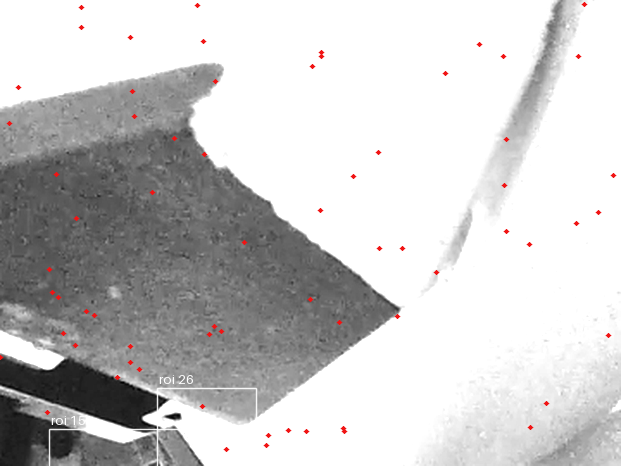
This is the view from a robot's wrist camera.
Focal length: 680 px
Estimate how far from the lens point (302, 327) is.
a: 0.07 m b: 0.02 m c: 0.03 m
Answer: a
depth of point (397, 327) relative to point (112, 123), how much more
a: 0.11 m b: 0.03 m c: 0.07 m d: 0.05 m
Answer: c
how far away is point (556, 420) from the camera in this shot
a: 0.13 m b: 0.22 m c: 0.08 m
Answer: c
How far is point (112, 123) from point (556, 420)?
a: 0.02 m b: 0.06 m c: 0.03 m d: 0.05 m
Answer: b
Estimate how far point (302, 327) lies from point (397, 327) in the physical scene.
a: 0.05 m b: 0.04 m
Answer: a
